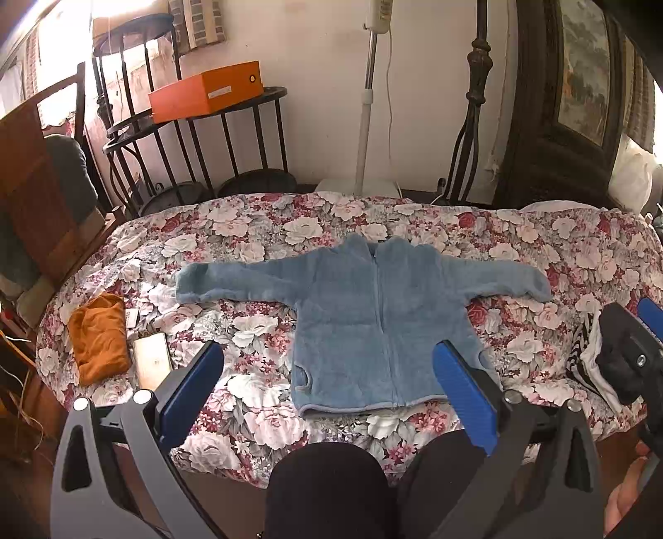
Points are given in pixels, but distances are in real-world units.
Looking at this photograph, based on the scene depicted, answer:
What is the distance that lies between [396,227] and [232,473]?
0.67m

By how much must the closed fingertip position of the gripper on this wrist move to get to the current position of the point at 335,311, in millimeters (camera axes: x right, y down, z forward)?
(14, 41, 374)

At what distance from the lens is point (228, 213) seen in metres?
0.68

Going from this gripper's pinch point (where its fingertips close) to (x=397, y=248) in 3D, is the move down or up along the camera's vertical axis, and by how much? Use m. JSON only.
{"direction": "up", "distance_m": 0.095}

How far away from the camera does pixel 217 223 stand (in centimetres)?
65.9

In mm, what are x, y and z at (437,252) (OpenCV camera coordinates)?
(266, -51, 581)

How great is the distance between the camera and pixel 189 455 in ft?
0.95

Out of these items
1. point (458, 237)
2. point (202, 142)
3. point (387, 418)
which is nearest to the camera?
point (387, 418)

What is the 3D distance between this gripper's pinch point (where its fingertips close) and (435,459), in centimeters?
23.3

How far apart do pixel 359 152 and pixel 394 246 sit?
0.42m

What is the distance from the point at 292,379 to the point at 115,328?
15.82 inches

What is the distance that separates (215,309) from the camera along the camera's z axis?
0.51 m

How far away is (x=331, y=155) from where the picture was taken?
102.9 cm

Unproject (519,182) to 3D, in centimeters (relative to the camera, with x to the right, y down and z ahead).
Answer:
(74.4, -35.1, 73.7)

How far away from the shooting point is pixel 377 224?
26.43 inches

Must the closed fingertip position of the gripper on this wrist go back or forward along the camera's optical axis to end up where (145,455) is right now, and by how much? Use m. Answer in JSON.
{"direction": "back", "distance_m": 0.090}

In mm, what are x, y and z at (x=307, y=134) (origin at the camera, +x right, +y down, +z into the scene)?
(-86, -584, 966)

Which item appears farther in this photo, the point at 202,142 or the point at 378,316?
the point at 202,142

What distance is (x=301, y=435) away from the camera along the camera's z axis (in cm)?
32.4

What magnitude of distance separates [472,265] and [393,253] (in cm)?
20.7

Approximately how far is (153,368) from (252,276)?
0.976ft

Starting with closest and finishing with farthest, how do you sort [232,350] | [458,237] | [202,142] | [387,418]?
[387,418]
[232,350]
[458,237]
[202,142]

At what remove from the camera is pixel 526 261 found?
556 millimetres

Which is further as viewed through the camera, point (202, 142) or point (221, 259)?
point (202, 142)

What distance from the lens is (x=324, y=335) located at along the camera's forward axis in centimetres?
47.0

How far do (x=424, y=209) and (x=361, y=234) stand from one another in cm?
22.6
